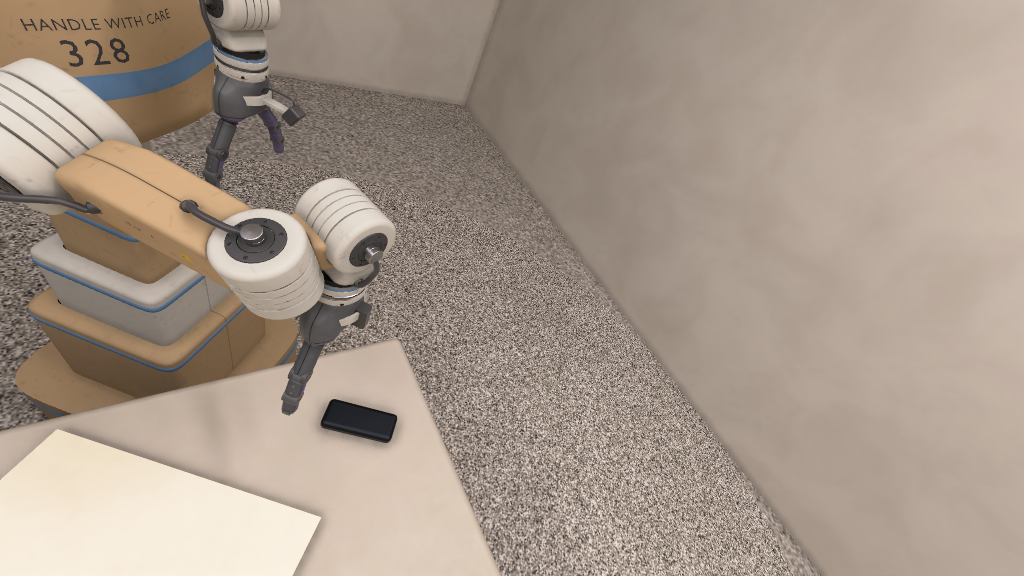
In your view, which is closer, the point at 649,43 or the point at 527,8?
the point at 649,43

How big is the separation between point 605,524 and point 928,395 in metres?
1.314

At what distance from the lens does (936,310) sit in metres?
1.415

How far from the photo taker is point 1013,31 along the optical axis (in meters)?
1.200

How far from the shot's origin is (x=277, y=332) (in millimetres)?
1320

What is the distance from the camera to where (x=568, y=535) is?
1.480m

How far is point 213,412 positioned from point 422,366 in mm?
1090

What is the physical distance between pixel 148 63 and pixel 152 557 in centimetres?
67.5

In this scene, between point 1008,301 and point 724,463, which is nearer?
point 1008,301

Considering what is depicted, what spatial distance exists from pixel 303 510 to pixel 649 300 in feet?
6.926

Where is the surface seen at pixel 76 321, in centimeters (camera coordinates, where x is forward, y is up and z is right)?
(86.2, -7.4, -96.5)

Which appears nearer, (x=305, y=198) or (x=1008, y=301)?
(x=305, y=198)

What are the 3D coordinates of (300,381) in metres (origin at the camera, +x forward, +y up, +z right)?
(0.437, -0.105, -0.237)

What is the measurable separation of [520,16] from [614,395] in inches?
106.07

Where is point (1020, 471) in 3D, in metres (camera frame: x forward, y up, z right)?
(1.317, -0.621, 1.722)

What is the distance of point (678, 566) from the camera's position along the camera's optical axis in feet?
5.179

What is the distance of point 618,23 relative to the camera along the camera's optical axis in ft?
7.310

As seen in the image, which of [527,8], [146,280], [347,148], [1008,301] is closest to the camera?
[146,280]

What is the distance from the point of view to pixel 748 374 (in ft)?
6.420

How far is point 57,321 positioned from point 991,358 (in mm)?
2684

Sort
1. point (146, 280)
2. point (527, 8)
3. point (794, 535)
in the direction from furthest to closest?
point (527, 8) → point (794, 535) → point (146, 280)

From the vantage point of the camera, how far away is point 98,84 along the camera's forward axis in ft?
1.747

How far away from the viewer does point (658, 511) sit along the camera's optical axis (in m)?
1.701
